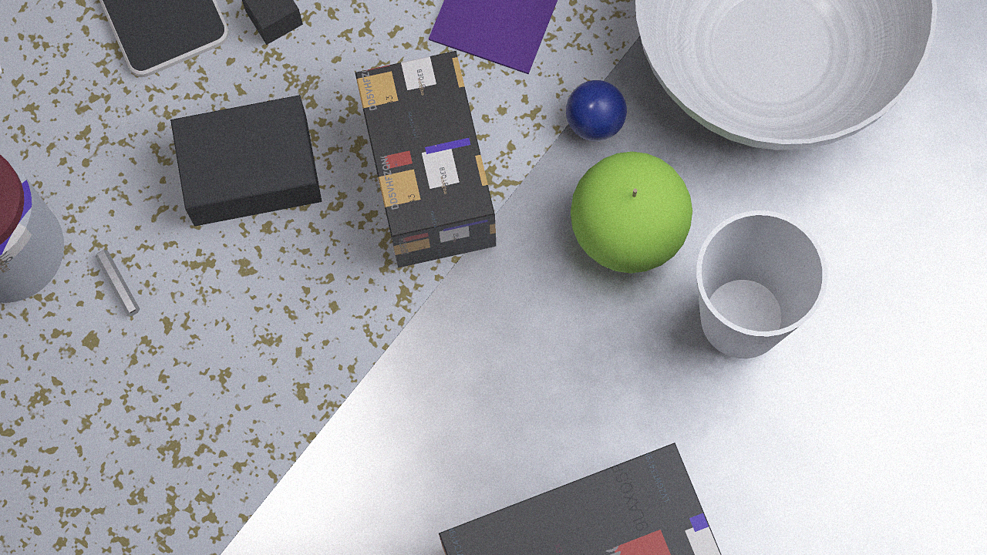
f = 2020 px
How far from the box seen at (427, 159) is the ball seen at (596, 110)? Roughly 0.4 feet in a straight line.
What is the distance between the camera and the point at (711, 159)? I'd estimate 4.4 feet.
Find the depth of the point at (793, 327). 4.0 feet, roughly.
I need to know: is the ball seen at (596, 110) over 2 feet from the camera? yes
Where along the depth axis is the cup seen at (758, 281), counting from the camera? Around 4.3 feet.
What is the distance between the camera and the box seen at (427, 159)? Close to 4.2 feet.
